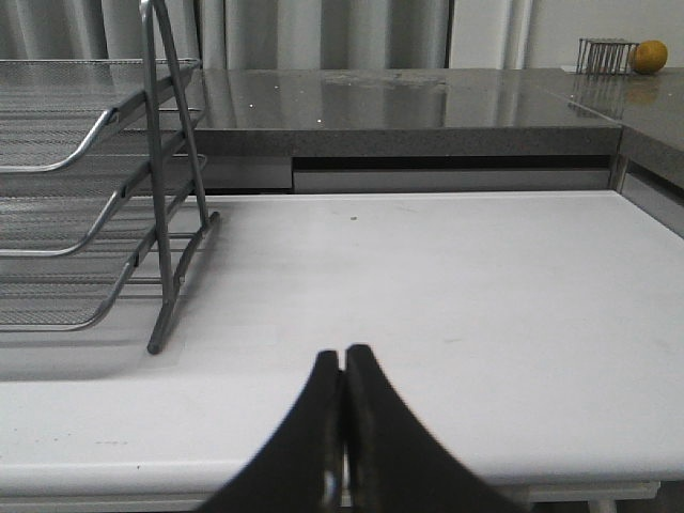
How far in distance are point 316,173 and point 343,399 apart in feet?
2.225

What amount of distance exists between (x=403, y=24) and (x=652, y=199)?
2.500 ft

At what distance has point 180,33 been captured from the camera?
3.997 ft

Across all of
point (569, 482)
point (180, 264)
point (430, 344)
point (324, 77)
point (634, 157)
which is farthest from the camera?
point (324, 77)

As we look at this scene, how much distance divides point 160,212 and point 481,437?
307 mm

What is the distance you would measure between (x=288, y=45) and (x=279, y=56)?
3.6cm

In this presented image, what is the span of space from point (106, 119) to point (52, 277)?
0.729 feet

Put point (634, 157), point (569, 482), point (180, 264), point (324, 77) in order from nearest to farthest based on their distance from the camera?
point (569, 482), point (180, 264), point (634, 157), point (324, 77)

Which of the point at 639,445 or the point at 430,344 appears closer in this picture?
the point at 639,445

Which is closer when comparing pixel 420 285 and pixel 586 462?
pixel 586 462

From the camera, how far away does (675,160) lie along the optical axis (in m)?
0.635

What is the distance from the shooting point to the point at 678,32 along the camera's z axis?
1274 millimetres

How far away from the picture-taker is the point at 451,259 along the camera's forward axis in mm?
579

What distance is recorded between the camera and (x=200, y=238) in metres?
0.584

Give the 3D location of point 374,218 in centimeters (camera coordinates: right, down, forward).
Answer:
(4.7, -3.3, 68.1)

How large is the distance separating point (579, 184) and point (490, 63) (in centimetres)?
60.9

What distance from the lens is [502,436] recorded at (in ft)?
1.151

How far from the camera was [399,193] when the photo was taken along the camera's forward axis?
76.1 centimetres

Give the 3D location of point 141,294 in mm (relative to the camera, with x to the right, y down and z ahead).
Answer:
(-191, 49, 512)

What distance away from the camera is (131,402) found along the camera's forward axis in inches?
14.96

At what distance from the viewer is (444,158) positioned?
75.2 centimetres

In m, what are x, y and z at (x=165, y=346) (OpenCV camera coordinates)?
(-0.144, 0.085, 0.438)

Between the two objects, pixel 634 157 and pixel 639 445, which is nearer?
pixel 639 445
